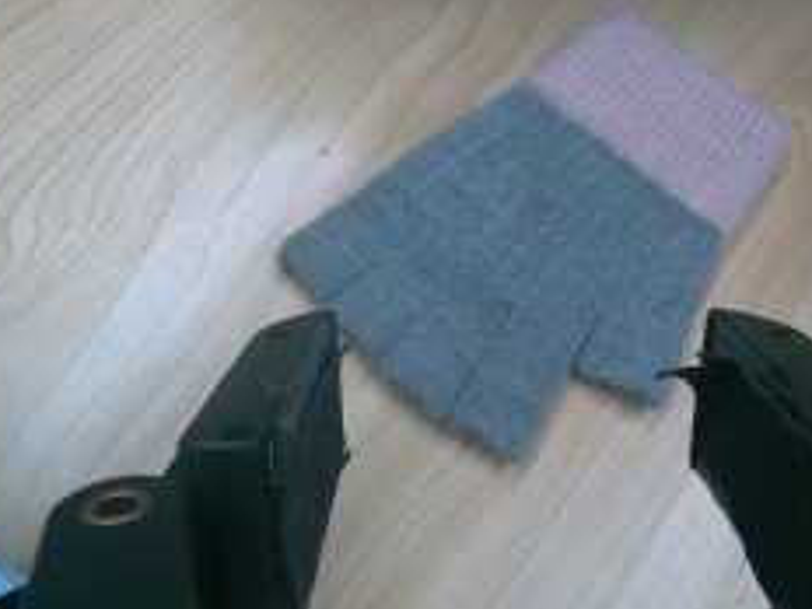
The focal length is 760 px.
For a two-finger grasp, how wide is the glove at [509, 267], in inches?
4.1
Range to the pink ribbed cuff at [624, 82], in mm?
271
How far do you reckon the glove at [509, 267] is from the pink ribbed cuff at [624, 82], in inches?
3.6
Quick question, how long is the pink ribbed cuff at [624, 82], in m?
0.086
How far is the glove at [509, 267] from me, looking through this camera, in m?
0.234
